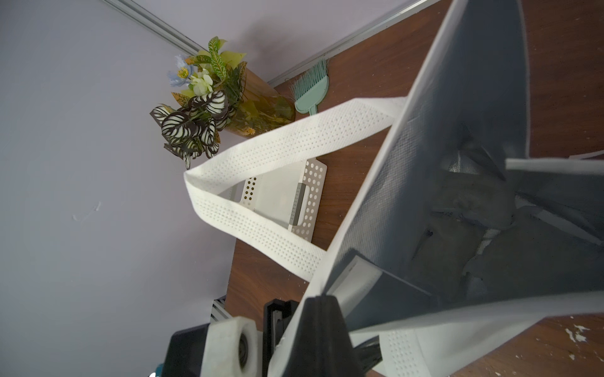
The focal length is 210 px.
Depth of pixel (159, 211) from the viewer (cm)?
about 60.6 cm

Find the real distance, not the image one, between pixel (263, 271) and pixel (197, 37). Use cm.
about 63.5 cm

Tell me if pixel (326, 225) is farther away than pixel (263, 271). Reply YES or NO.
NO

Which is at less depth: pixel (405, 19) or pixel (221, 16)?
pixel (405, 19)

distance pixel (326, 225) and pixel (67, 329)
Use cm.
about 64.3 cm

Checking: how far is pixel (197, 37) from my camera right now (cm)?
about 59.1 cm

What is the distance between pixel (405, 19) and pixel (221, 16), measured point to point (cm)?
about 42.8 cm

